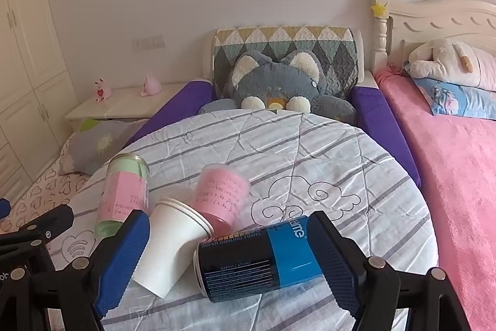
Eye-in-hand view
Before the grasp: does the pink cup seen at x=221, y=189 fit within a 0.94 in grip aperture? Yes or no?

No

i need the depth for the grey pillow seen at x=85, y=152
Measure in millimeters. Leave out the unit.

1131

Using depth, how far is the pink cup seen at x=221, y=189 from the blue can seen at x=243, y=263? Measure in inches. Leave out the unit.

3.9

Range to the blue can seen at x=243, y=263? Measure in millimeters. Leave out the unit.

189

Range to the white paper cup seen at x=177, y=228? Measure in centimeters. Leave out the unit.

22.7

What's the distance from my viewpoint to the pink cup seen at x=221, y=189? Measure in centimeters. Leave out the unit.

27.1

